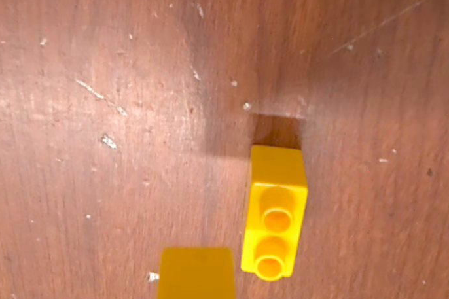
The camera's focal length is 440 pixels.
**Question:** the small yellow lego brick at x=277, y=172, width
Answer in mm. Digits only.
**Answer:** 15

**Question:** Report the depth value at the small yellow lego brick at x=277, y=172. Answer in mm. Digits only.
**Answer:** 122

